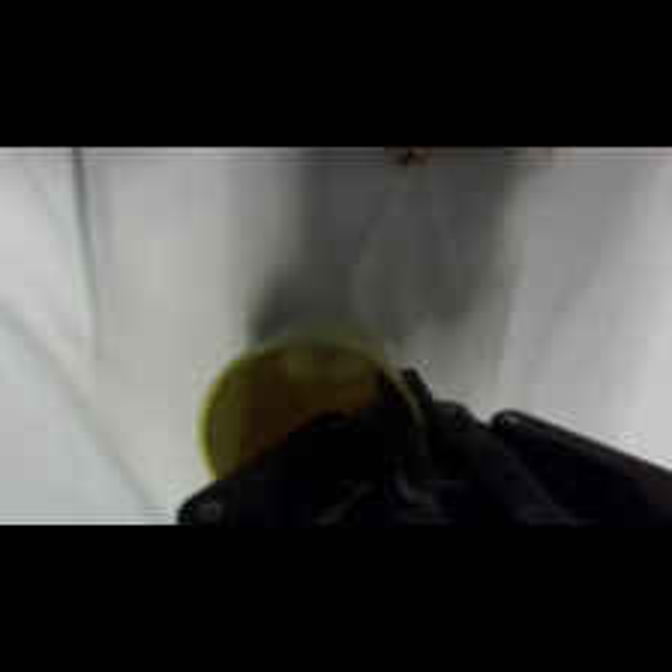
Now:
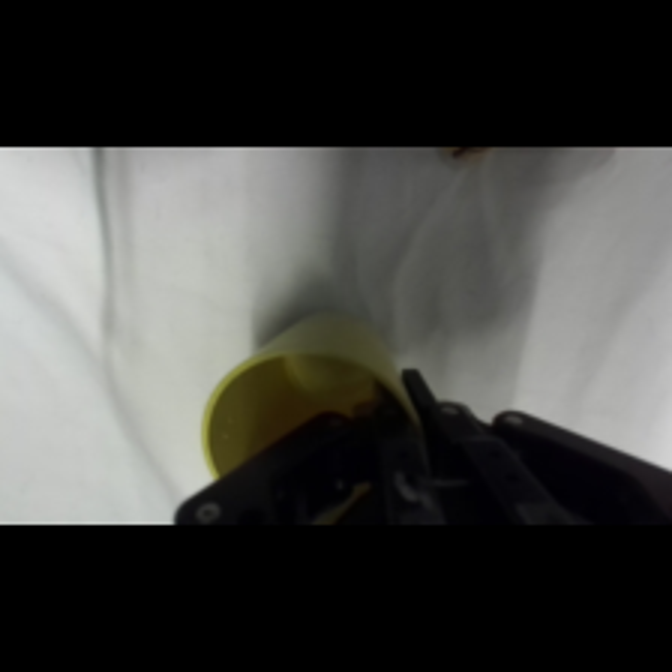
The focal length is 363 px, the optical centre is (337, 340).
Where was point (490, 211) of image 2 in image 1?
[439, 215]
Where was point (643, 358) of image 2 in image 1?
[586, 350]
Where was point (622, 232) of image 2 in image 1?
[562, 233]
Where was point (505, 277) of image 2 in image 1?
[455, 278]
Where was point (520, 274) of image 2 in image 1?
[469, 274]
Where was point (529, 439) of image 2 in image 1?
on the gripper
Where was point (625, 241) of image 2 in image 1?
[565, 241]
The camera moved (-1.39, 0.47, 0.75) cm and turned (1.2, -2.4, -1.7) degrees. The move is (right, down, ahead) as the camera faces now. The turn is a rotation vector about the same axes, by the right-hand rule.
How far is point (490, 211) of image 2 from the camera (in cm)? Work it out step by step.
Same point in image 1: (439, 215)
Lens distortion: small
With the camera's turn undone = (439, 215) rotated by (-1.2, 2.4, 1.7) degrees = (458, 225)
Shift in x = 458 − 490 = -32 px
Pixels from centre = 458 − 337 = 121 px
Depth = (focal length × move right − pixels from centre × move ahead) / shift = (363 × (-1.39) − 121 × 0.75) / (-32) = (-504.57 − 90.75) / (-32) = -595.32 / (-32) = 18.6 cm
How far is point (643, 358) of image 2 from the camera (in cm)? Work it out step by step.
Same point in image 1: (586, 350)
Lens distortion: small
With the camera's turn undone = (586, 350) rotated by (-1.2, 2.4, 1.7) degrees = (609, 366)
Shift in x = 609 − 643 = -34 px
Pixels from centre = 609 − 337 = 272 px
Depth = (focal length × move right − pixels from centre × move ahead) / shift = (363 × (-1.39) − 272 × 0.75) / (-34) = (-504.57 − 204) / (-34) = -708.57 / (-34) = 20.8 cm
